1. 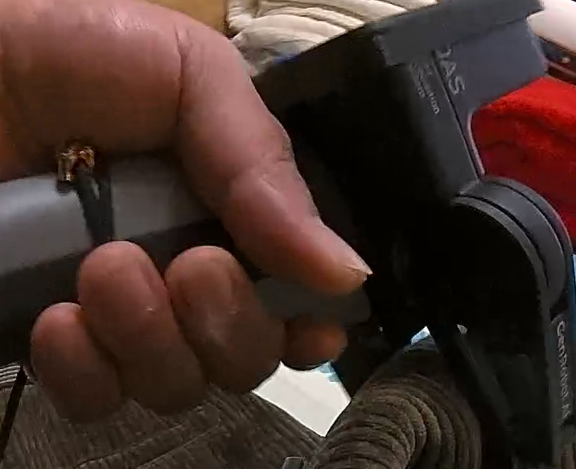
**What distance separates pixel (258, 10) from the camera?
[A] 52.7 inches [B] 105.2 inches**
A

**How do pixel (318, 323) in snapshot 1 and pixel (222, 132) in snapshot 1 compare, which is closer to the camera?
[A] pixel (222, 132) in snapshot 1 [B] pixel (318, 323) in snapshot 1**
A

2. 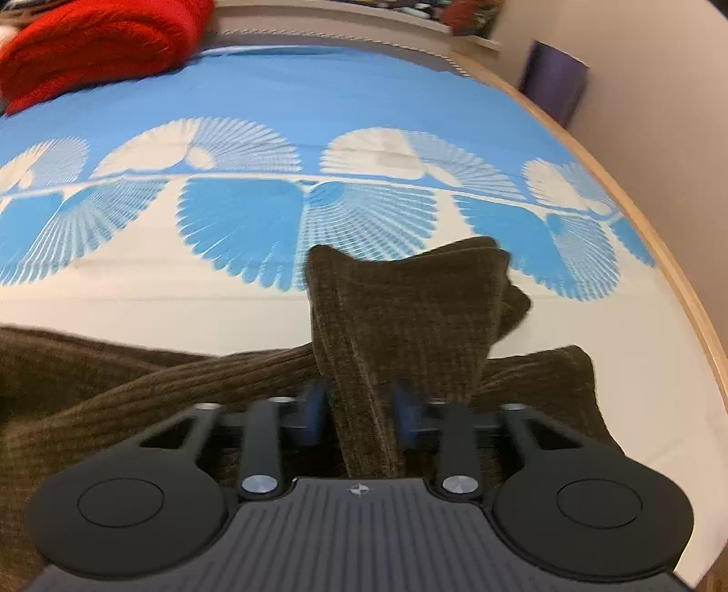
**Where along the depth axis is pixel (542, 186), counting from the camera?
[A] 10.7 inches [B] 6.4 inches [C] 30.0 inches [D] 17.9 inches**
D

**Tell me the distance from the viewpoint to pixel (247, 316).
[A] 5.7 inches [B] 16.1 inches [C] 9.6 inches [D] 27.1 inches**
C

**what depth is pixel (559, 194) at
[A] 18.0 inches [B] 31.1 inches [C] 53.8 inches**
A

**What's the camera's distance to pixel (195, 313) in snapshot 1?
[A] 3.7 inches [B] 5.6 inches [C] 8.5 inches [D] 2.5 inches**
B

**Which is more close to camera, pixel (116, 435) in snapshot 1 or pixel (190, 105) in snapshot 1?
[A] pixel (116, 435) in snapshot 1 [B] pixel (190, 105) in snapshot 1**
B

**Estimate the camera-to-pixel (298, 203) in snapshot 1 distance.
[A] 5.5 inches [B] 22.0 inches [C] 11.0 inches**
A

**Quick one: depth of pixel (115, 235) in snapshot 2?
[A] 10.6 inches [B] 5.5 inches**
A

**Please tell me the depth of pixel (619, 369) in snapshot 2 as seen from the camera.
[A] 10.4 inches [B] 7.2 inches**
A

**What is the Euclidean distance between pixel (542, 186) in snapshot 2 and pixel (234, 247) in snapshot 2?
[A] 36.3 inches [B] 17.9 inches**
B

